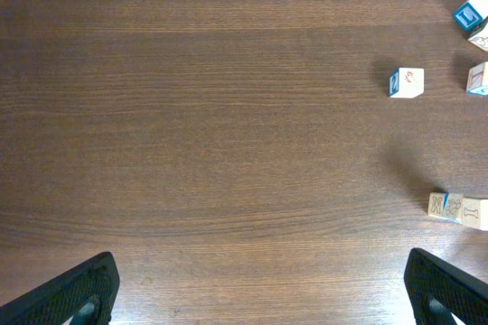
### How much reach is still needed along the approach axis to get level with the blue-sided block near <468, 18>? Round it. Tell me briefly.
35 cm ahead.

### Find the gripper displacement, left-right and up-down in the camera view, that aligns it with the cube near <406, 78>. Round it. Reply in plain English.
Needs 18 cm right and 1 cm up to point at the cube near <406, 78>.

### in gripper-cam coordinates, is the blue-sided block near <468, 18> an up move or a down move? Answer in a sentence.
Go up.

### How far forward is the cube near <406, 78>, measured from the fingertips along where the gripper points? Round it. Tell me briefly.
30 cm ahead.

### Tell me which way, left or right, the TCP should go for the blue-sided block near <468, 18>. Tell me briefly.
Right, judging by the image.

